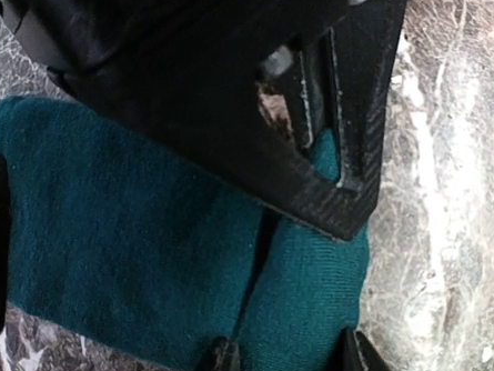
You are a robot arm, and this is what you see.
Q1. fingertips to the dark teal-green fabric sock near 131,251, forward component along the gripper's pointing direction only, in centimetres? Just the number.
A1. 3.1

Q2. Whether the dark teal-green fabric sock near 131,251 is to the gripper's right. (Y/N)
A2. N.

